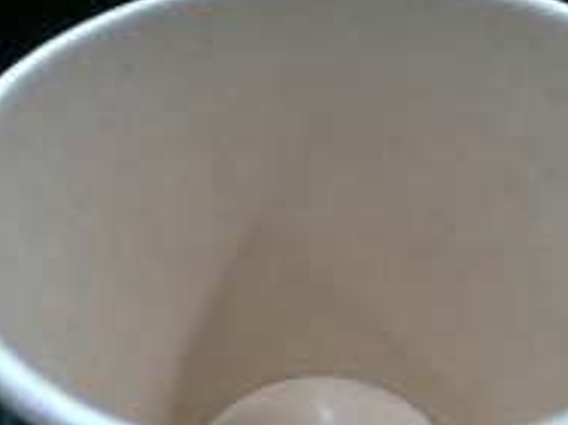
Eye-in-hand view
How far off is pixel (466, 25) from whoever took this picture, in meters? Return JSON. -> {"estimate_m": 0.091}
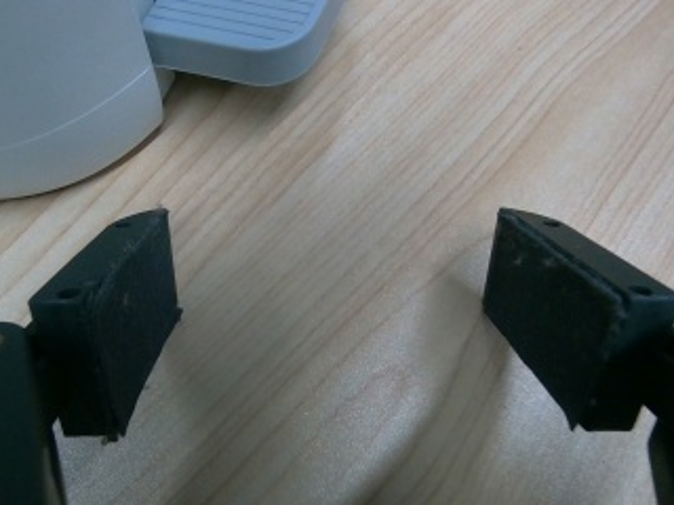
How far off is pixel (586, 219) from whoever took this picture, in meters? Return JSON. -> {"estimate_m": 0.119}
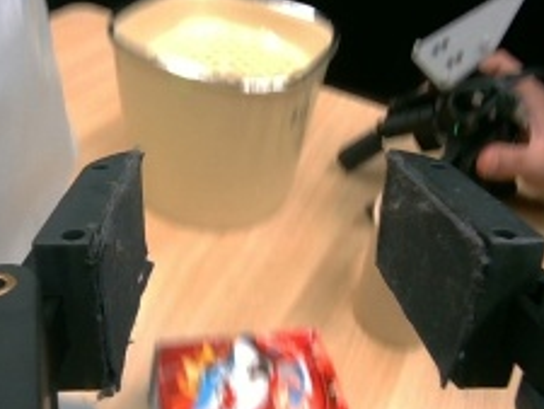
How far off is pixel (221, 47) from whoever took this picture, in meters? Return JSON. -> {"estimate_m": 0.399}
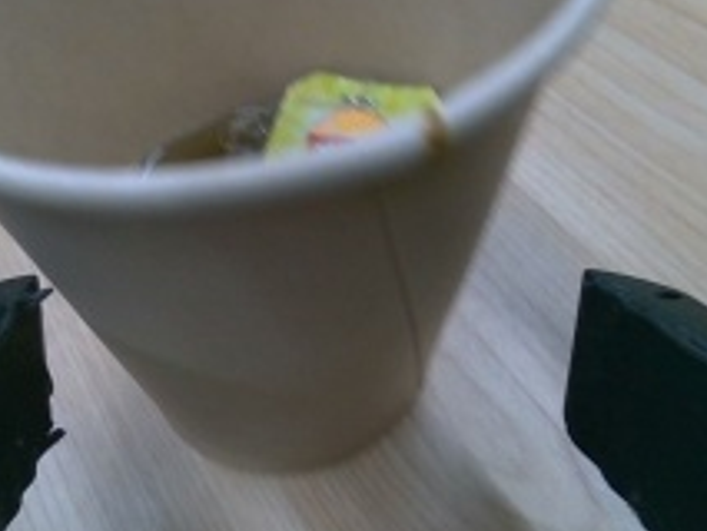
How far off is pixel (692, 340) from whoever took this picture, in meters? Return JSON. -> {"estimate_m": 0.079}
